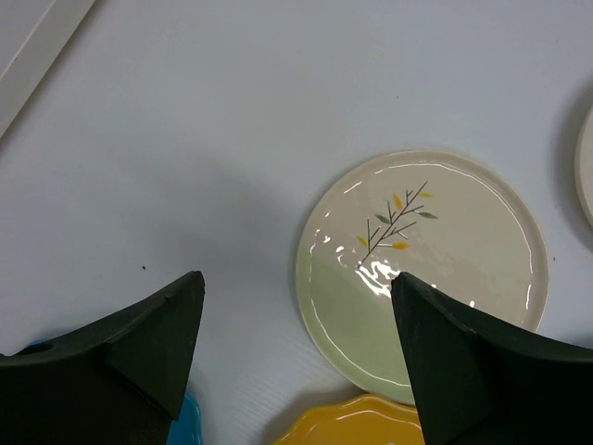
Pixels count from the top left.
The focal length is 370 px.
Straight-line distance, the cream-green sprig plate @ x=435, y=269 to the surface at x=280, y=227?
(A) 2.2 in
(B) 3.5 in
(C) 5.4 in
C
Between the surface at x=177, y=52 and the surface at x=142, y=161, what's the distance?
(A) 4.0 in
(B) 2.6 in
A
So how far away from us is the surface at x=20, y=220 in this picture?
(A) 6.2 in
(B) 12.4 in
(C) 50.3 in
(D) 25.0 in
B
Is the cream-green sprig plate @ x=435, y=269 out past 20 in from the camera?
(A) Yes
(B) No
B
